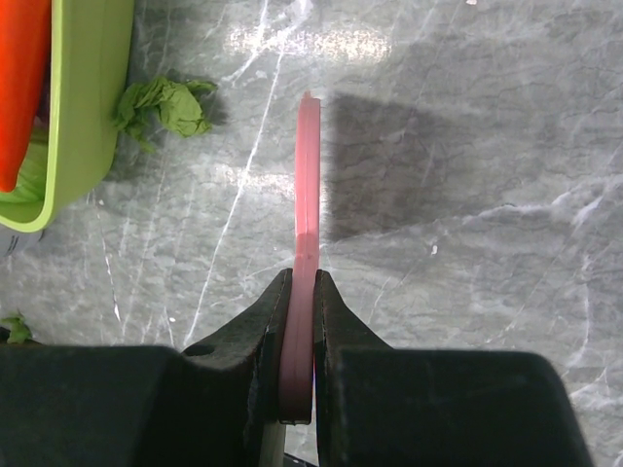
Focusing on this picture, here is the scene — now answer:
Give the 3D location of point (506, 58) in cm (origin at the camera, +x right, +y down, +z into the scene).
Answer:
(10.6, -9.7, 21.3)

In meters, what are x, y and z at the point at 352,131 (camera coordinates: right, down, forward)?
(0.023, -0.068, 0.262)

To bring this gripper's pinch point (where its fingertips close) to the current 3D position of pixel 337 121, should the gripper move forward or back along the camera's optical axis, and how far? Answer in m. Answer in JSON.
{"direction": "forward", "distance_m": 0.114}

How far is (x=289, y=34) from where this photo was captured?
0.26m

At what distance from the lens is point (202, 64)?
11.32 inches

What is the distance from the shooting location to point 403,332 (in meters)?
0.30

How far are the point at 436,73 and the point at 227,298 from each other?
26.5cm

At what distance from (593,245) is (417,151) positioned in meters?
0.12

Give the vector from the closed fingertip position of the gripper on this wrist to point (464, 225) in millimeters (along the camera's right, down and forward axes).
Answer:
(103, -23, 107)

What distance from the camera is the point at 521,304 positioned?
260 mm

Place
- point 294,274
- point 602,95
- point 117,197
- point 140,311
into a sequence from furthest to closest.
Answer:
point 140,311 > point 117,197 > point 602,95 > point 294,274

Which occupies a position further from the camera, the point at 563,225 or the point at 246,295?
the point at 246,295

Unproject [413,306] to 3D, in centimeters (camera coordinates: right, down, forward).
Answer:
(7.2, 5.8, 29.3)

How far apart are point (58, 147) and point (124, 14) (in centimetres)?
10.8

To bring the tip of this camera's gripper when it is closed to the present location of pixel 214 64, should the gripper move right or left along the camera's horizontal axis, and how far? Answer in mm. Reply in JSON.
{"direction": "left", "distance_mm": 72}

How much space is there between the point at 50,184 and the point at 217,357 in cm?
28.7

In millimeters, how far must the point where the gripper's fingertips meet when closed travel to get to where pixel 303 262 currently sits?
14

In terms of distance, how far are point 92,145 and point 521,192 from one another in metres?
0.32

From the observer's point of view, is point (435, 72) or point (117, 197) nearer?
point (435, 72)

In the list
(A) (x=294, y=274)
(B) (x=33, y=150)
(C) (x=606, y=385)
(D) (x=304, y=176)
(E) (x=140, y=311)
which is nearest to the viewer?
(A) (x=294, y=274)

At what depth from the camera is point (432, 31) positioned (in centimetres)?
22.2

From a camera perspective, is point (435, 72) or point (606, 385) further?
point (606, 385)

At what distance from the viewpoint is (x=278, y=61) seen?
264 mm

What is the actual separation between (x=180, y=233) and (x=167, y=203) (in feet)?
0.10

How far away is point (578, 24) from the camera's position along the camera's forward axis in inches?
7.71

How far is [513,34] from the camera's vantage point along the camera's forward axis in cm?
20.8

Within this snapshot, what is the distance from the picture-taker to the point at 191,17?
0.910 ft
